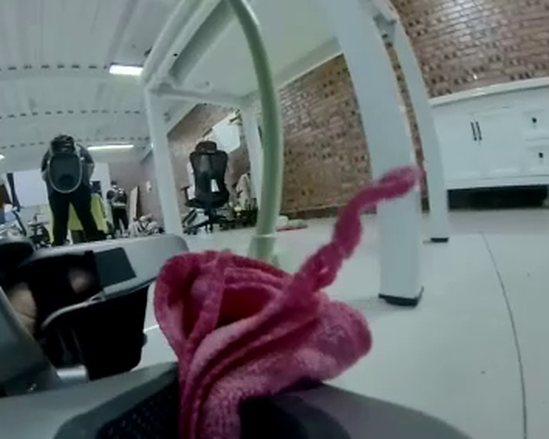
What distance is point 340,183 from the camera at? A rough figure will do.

256 centimeters

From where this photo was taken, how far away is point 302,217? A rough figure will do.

293 centimeters

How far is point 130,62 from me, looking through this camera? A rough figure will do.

286 centimeters

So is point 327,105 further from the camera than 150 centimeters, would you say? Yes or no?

yes

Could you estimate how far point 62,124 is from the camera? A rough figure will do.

351 centimeters

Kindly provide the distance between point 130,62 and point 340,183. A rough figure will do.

350 centimeters

